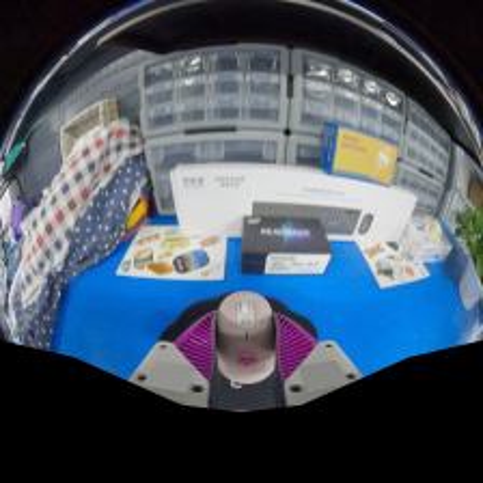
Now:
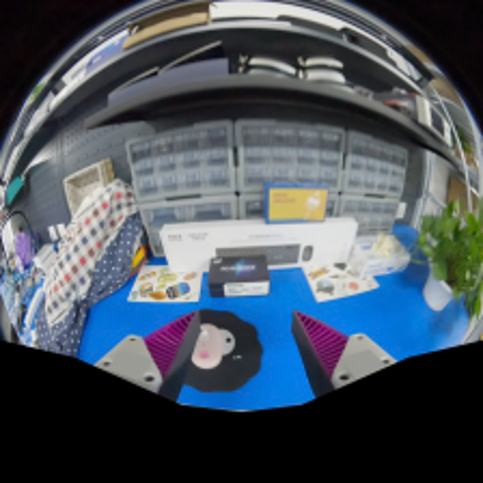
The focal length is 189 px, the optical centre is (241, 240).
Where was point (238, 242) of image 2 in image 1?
[286, 196]
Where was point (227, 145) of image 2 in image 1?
[280, 71]
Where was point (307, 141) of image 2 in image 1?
[371, 91]
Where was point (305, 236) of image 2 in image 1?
[367, 200]
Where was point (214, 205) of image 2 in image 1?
[253, 144]
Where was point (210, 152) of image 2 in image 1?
[256, 75]
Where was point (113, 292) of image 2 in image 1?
[98, 261]
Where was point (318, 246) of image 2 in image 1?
[377, 217]
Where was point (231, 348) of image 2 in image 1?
hidden
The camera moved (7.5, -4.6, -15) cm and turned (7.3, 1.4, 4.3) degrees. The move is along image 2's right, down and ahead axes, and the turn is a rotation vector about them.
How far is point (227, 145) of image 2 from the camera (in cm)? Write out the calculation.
In image 1: (280, 71)
Lens distortion: too large to triangulate
Depth ≈ 40.6 cm
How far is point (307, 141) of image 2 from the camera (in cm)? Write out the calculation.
In image 1: (371, 91)
Lens distortion: too large to triangulate
Depth ≈ 39.8 cm
